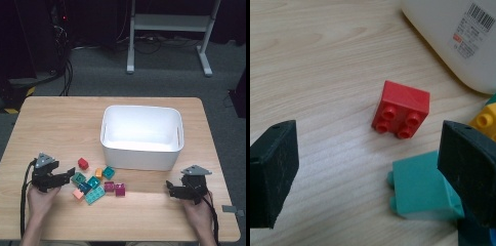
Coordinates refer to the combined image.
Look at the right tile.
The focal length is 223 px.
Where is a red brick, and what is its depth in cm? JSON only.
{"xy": [402, 109], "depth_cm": 14.3}
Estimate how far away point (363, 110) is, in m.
0.175
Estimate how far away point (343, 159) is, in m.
0.149
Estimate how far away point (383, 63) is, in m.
0.209
